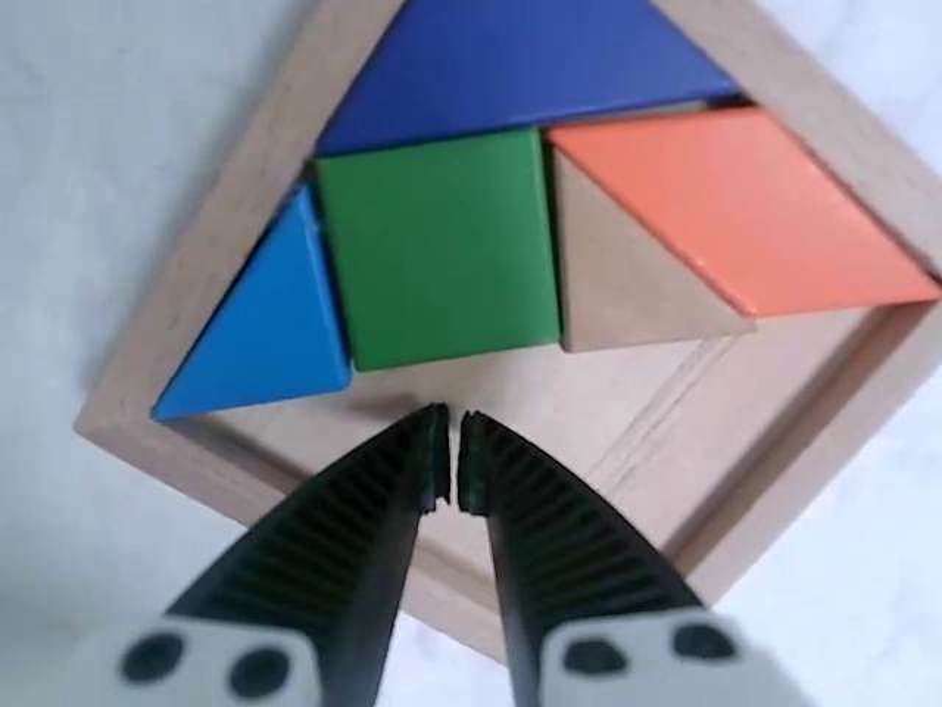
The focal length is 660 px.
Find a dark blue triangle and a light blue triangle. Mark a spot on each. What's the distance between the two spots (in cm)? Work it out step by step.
Dark blue triangle: pixel (515, 67), depth ≈ 10.5 cm
Light blue triangle: pixel (258, 332), depth ≈ 11.4 cm
Gap across the image ≈ 6.1 cm
Depth gap = 11.4 - 10.5 = 0.9 cm
Straight-line distance = sqrt(gap across the image^2 + depth gap^2) = sqrt(6.1^2 + 0.9^2) = 6.2 cm
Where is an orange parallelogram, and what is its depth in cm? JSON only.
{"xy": [736, 214], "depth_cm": 11.4}
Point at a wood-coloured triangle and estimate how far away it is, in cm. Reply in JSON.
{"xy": [626, 282], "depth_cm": 11.5}
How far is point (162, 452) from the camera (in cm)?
12.2
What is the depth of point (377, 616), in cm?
9.5
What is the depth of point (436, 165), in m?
0.107
